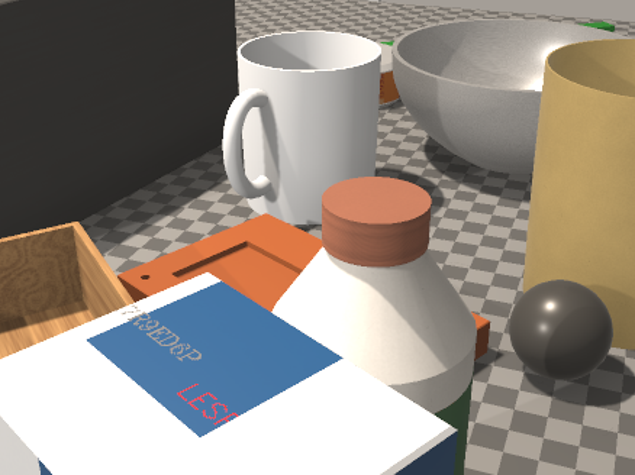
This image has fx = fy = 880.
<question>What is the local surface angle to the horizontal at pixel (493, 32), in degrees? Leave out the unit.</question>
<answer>84</answer>
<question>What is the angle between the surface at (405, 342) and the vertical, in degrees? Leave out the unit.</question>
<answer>34</answer>
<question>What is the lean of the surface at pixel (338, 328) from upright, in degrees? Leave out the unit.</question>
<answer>34</answer>
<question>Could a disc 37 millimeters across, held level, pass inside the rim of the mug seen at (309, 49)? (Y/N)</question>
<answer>Y.</answer>
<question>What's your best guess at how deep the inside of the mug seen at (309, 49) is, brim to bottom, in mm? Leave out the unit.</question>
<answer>89</answer>
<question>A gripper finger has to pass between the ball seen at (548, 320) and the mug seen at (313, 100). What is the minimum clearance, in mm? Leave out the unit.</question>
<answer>148</answer>
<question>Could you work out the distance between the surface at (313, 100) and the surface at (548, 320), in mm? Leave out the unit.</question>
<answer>185</answer>
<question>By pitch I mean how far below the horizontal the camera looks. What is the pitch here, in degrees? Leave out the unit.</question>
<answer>28</answer>
